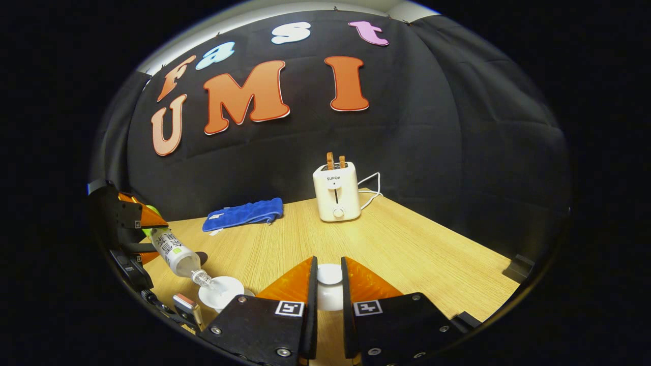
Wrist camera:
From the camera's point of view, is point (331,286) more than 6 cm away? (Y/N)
Y.
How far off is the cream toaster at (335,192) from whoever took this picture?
44.3 cm.
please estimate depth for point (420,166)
62.4 cm.
